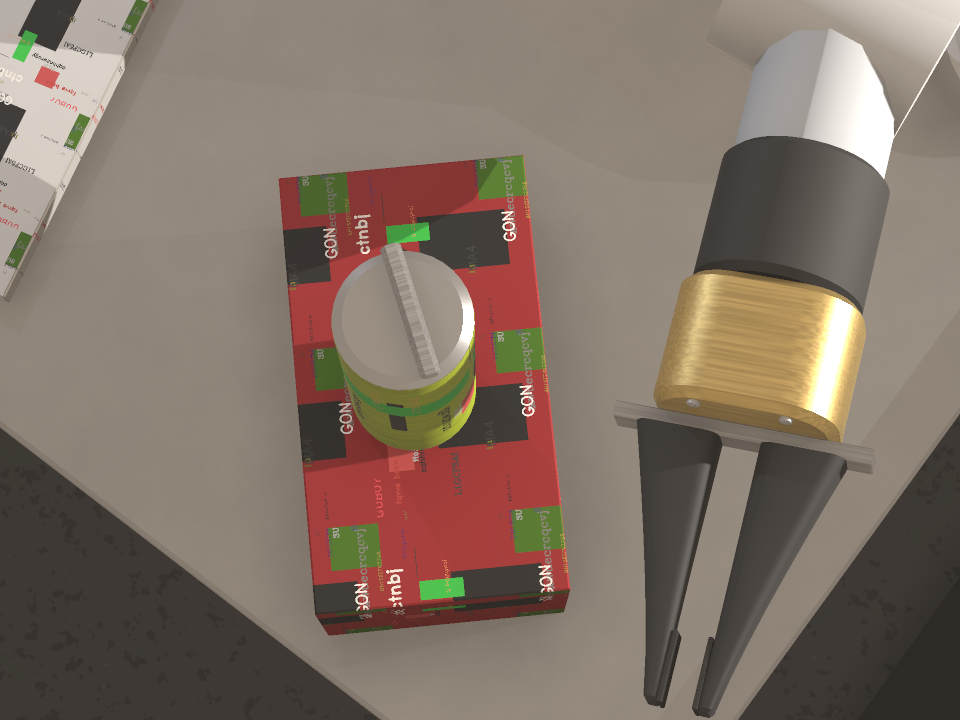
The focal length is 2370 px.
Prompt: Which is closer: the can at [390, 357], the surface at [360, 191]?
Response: Of the can at [390, 357] and the surface at [360, 191], nearest the camera position is the can at [390, 357].

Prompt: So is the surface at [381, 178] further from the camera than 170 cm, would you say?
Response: no

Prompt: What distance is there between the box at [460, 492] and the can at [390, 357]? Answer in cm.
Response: The Euclidean distance from the box at [460, 492] to the can at [390, 357] measures 13.9 cm.

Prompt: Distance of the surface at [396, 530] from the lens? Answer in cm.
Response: From the look of it, the surface at [396, 530] is 99.1 cm from the camera.

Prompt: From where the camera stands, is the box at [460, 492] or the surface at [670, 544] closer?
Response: For the box at [460, 492] versus the surface at [670, 544], closer to the camera is the surface at [670, 544].

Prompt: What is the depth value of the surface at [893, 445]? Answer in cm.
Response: The camera is separated from the surface at [893, 445] by 108.7 cm.

